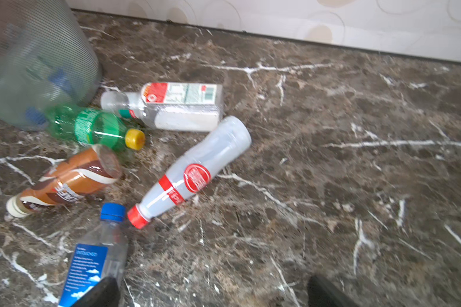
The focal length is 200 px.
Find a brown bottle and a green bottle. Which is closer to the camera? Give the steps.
Brown bottle: pixel (91, 170), depth ≈ 27.0 cm
Green bottle: pixel (83, 125), depth ≈ 29.7 cm
Compare the depths: 27.0 < 29.7
Closer to the camera: brown bottle
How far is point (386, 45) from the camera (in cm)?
40.8
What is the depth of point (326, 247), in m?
0.27
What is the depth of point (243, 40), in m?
0.43
